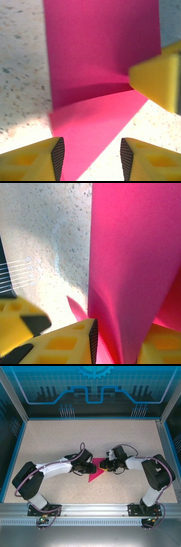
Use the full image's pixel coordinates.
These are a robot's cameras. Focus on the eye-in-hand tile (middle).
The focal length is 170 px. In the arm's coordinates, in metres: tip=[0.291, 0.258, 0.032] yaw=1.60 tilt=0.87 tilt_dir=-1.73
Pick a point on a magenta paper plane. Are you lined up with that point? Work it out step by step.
Magenta paper plane: at (144, 246)
Where the gripper would land if lowered vertically: (142, 309)
Gap right in the image ~ 0.005 m
Gap up in the image ~ 0.044 m
Image right, in the arm's axes = (cos(yaw), sin(yaw)) = (cos(1.60), sin(1.60)) = (-0.029, 1.000)
Image up, in the arm's axes = (-sin(yaw), cos(yaw)) = (-1.000, -0.029)
Move = gap right * image right + gap up * image up = 0.005 * (-0.029, 1.000) + 0.044 * (-1.000, -0.029) = (-0.044, 0.004) m
Target = tip + move = (0.291, 0.258) + (-0.044, 0.004) = (0.247, 0.262) m
Distance to move = sqrt((-0.044)**2 + 0.004**2) = 0.044 m
Lined up (within 0.02 m)? 0.044 >= 0.02, so no
